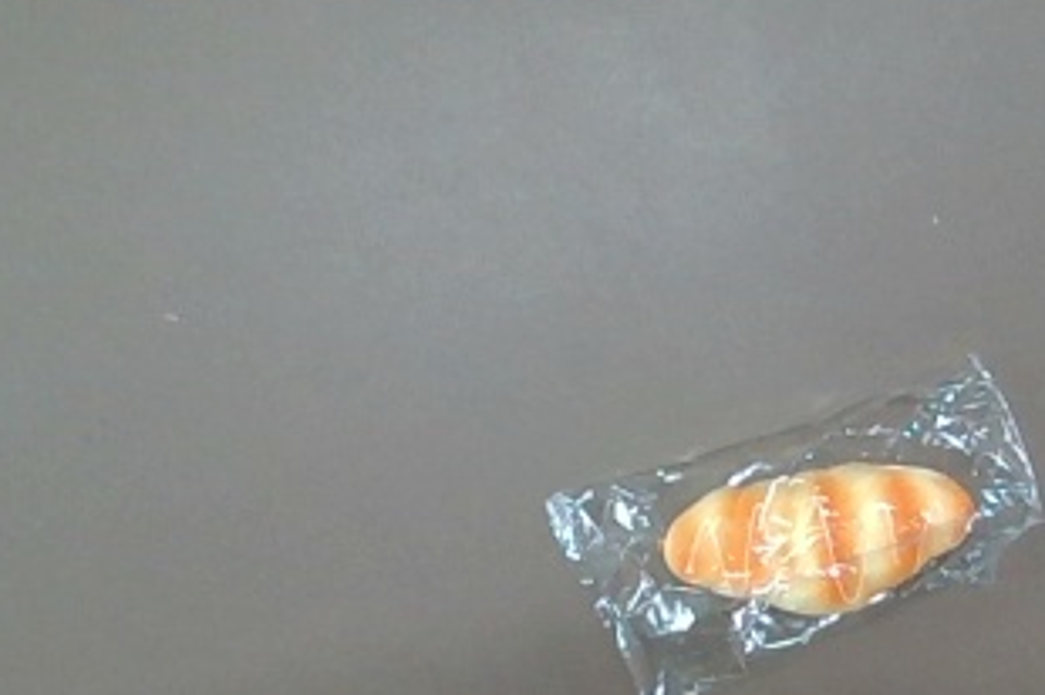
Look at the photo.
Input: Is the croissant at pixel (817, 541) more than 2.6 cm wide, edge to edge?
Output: Yes
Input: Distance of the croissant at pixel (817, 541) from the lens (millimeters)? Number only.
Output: 551
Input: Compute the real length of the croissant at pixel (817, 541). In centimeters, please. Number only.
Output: 13.0
